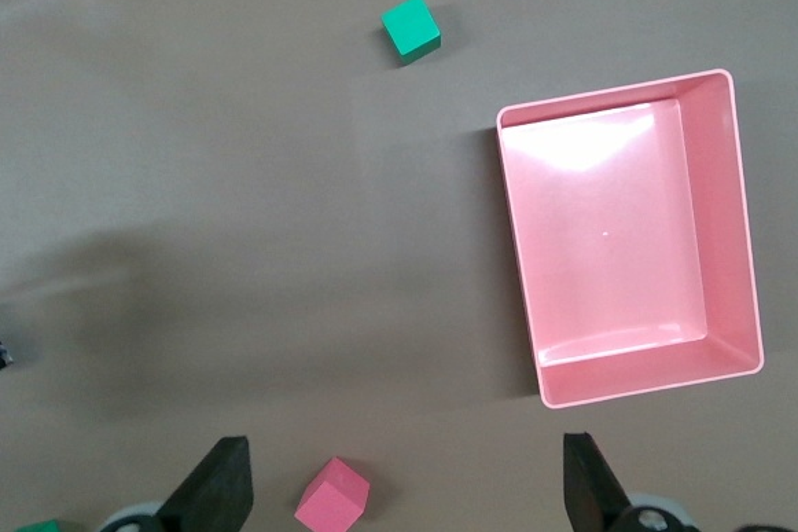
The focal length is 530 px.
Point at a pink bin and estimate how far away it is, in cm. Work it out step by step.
Pixel: (742, 212)
Endpoints: (611, 90), (661, 390)
Size in the image = √((661 − 611)² + (390 − 90)²) = 304 px
True size ≈ 32.7 cm
Distance from the camera = focal length × true size / size in the image = 530 × 32.7 / 304 = 57.0 cm
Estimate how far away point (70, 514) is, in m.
0.689
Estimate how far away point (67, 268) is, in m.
0.650
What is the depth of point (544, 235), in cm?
64.6
